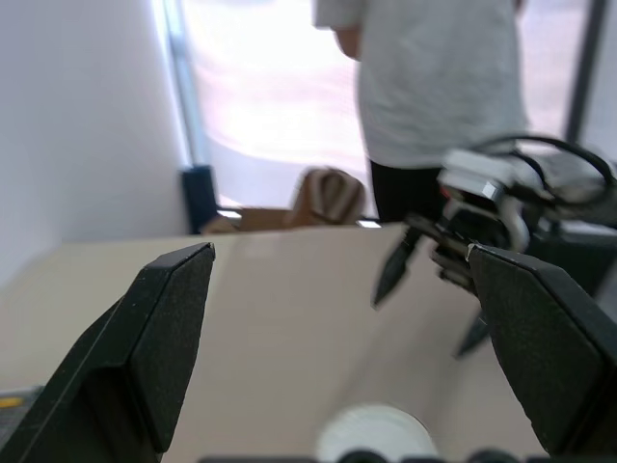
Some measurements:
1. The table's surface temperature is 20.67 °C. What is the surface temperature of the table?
The table's surface temperature is 20.67 °C.
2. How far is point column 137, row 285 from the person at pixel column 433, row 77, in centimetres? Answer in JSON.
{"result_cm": 95.5}
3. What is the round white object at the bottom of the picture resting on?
It is resting on the pale tabletop.
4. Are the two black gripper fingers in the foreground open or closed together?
They are open, with a wide gap between them.
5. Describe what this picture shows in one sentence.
Between two dark gripper fingers, a blurry view shows a pale table with a round white object on it, a robotic arm with black fingertips at the right, and a person in a light grey top standing behind.
